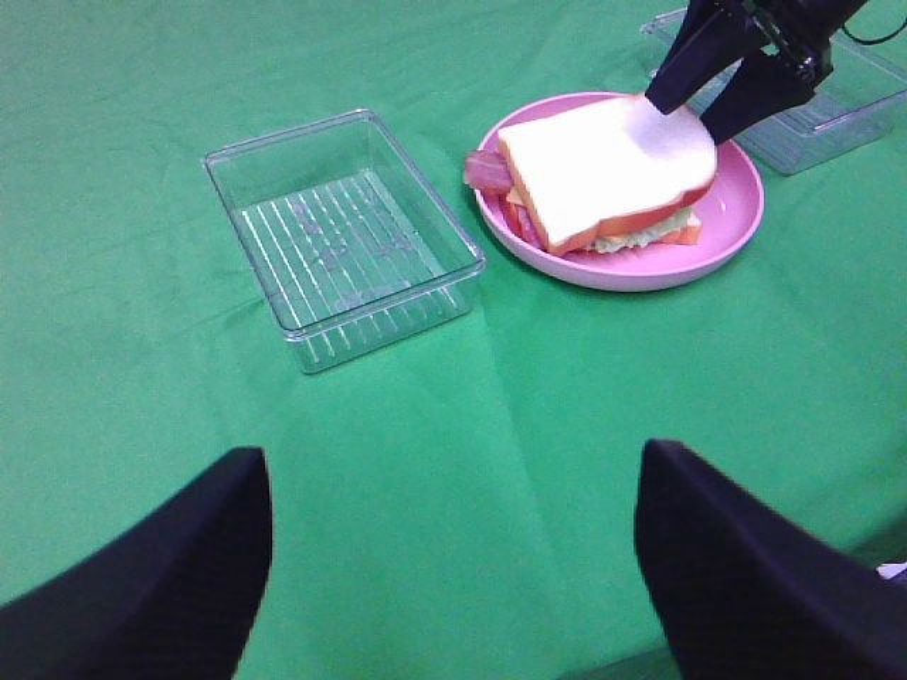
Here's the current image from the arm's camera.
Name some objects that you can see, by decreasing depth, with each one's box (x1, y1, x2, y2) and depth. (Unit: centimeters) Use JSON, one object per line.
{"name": "clear plastic container", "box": [641, 8, 907, 174], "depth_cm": 62.3}
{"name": "pink plate", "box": [476, 92, 764, 292], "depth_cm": 51.7}
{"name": "clear plastic container", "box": [204, 109, 485, 373], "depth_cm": 50.6}

